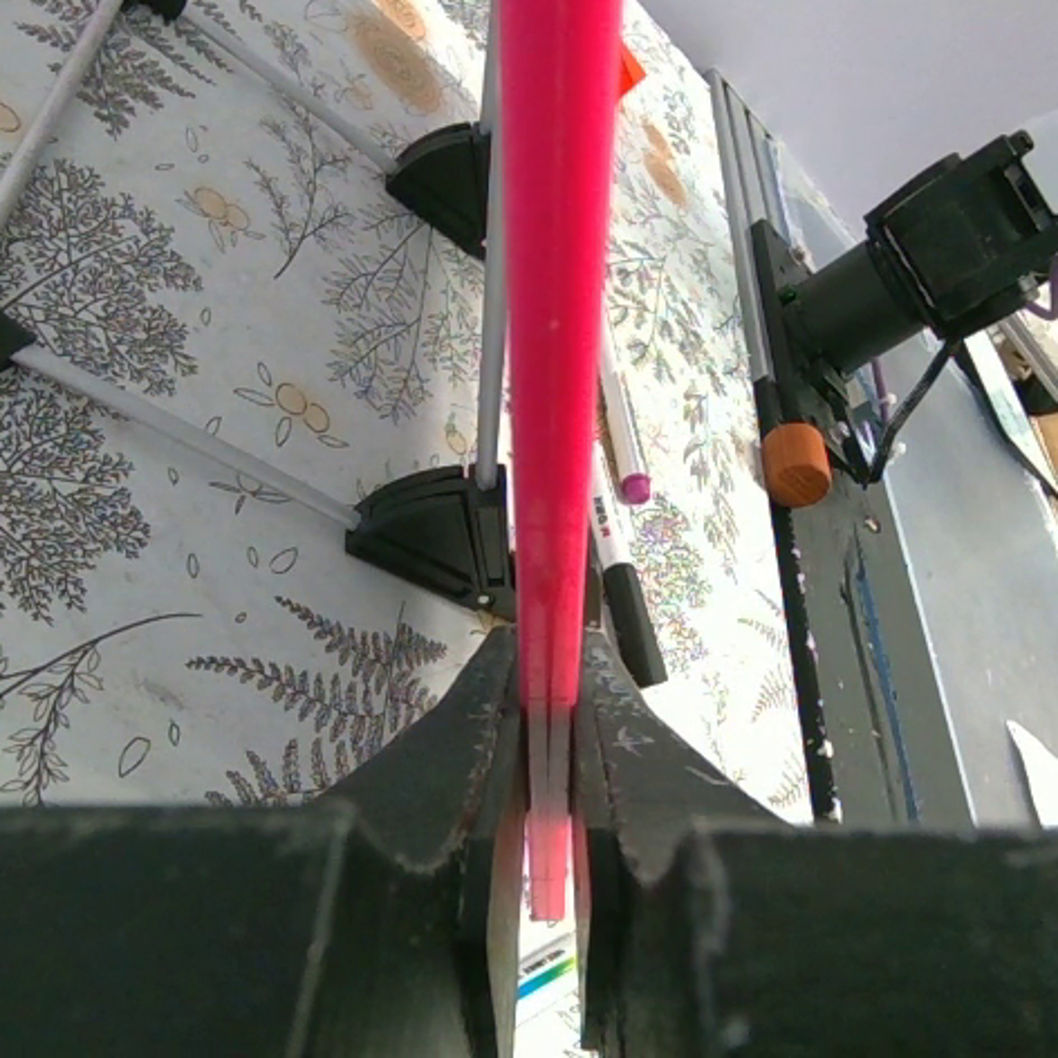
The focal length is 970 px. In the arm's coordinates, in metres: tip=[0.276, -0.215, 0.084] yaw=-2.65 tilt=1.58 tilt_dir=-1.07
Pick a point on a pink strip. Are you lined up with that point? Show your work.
Pink strip: at (559, 323)
Where the gripper would land if lowered straight down: (279, 806)
Error right in the image ≈ -0.058 m (measured parallel to the ground, though from here the point appears right of the landing spot)
Error up in the image ≈ -0.032 m (measured parallel to the ground, though from here the point appears above the landing spot)
Image right, in the arm's axes = (cos(yaw), sin(yaw)) = (cos(-2.65), sin(-2.65)) = (-0.882, -0.472)
Image up, in the arm's axes = (-sin(yaw), cos(yaw)) = (0.472, -0.882)
Move = error right × image right + error up × image up = -0.058 × (-0.882, -0.472) + (-0.032) × (0.472, -0.882) = (0.036, 0.056) m
Target = tip + move = (0.276, -0.215) + (0.036, 0.056) = (0.312, -0.159) m
Length of the move = √(0.036² + 0.056²) = 0.067 m
Lined up (within 0.02 m)? 0.067 ≥ 0.02, so no
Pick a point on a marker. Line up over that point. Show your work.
Marker: at (630, 610)
Where the gripper would land if lowered straight down: (279, 806)
Error right in the image ≈ 0.102 m
Error up in the image ≈ 0.096 m
Image right, in the arm's axes = (cos(yaw), sin(yaw)) = (cos(-2.65), sin(-2.65)) = (-0.882, -0.472)
Image up, in the arm's axes = (-sin(yaw), cos(yaw)) = (0.472, -0.882)
Move = error right × image right + error up × image up = 0.102 × (-0.882, -0.472) + 0.096 × (0.472, -0.882) = (-0.045, -0.133) m
Target = tip + move = (0.276, -0.215) + (-0.045, -0.133) = (0.231, -0.348) m
Length of the move = √((-0.045)² + (-0.133)²) = 0.140 m
Lined up before the move (within 0.02 m)? 0.140 ≥ 0.02, so no
